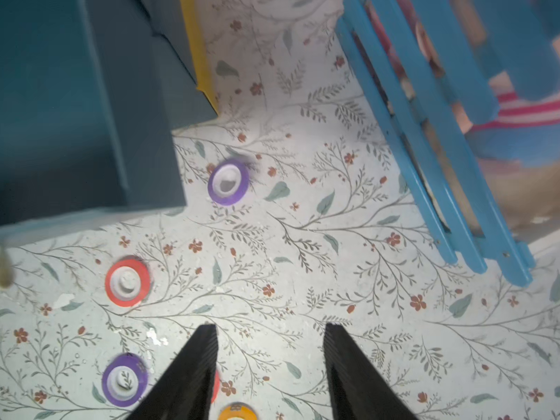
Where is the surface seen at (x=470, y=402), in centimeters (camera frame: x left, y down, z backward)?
(-22.7, 21.4, -29.5)

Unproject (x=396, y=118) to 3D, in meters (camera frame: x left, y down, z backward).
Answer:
(-0.130, -0.096, -0.268)

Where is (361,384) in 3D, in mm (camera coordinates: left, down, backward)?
(-23, 46, -69)

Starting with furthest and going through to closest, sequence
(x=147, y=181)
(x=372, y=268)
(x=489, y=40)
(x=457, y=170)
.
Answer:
(x=372, y=268), (x=457, y=170), (x=489, y=40), (x=147, y=181)

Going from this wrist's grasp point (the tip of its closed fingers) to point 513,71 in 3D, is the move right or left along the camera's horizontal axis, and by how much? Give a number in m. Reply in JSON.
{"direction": "right", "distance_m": 0.137}

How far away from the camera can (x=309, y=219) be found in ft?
0.970

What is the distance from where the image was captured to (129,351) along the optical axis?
0.973ft

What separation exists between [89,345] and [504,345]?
1.693 ft

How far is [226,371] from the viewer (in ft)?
0.970

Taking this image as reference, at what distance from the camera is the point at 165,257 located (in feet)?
0.975

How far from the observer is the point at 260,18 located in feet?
0.976

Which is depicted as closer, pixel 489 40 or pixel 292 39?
pixel 489 40

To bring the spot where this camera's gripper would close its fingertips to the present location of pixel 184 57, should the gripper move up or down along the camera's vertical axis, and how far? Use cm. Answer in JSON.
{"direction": "up", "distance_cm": 16.4}

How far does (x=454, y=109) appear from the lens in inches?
7.77

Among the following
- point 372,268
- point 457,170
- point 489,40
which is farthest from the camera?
point 372,268

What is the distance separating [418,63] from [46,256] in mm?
470

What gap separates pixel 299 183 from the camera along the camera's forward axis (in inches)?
11.65

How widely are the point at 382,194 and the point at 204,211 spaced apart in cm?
22.4

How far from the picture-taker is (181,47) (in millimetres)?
181

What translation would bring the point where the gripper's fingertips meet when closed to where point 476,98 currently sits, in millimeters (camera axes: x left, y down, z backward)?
(-139, -121, -71)

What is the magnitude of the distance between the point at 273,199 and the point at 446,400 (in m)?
0.306

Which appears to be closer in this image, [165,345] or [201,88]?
[201,88]

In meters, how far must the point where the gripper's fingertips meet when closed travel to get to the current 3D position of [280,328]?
0.218

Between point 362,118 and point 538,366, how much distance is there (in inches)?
13.63

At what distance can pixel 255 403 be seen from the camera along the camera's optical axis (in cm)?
29.5

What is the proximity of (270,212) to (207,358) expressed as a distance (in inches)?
8.53

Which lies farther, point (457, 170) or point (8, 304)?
point (8, 304)
